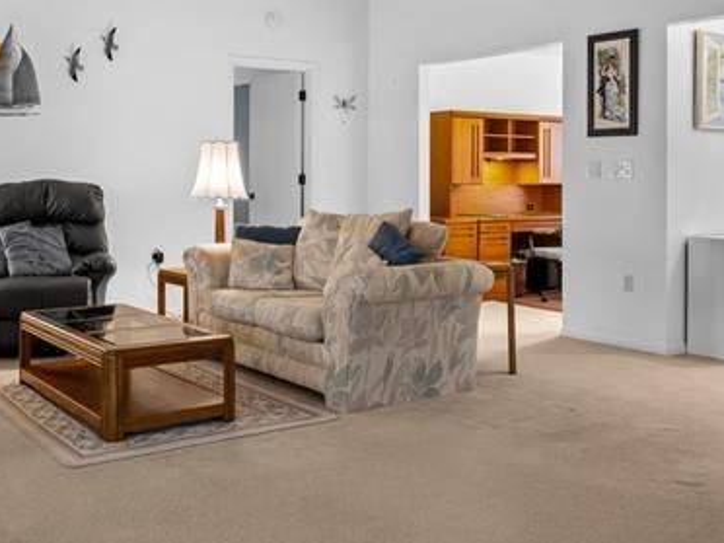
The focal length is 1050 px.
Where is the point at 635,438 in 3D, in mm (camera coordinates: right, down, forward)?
(1087, 675, 4255)

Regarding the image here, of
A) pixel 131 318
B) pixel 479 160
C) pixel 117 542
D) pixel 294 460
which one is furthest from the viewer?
pixel 479 160

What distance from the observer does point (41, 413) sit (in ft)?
14.9

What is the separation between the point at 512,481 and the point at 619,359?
2684mm

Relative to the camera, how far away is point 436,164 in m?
8.97

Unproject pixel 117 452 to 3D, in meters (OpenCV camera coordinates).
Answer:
(-0.93, 0.69, 3.91)

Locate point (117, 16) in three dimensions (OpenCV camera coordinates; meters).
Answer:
(-1.79, -1.85, 7.68)

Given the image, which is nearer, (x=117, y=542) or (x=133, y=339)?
(x=117, y=542)

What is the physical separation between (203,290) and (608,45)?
9.30 ft

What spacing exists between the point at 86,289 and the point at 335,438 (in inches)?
103

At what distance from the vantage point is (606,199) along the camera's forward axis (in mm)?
6619

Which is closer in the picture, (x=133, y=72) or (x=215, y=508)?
(x=215, y=508)

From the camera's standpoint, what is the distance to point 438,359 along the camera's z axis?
5.03 metres

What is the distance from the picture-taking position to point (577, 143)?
6764mm

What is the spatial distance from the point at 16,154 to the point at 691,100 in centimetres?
451

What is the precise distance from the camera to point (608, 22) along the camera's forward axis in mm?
6464

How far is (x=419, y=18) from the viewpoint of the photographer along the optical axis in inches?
312

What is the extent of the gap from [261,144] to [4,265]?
363 centimetres

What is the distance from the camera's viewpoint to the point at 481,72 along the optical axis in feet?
31.2

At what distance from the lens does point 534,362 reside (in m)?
5.99

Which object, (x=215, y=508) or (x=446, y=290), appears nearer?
(x=215, y=508)

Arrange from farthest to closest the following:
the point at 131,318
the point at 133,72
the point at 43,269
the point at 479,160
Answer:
the point at 479,160 > the point at 133,72 > the point at 43,269 > the point at 131,318

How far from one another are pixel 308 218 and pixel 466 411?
1637mm
